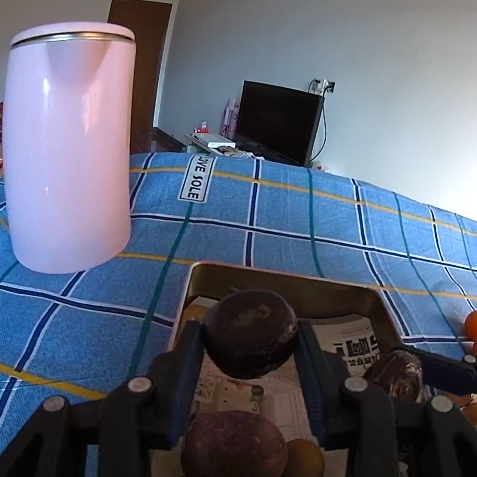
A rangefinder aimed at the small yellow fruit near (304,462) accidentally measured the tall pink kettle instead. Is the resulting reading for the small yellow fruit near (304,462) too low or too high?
Too high
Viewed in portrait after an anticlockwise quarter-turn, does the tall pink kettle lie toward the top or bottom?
Bottom
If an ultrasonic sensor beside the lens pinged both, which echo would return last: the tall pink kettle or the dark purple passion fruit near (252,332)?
The tall pink kettle
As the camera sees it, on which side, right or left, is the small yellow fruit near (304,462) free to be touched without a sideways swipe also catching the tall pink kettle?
Right
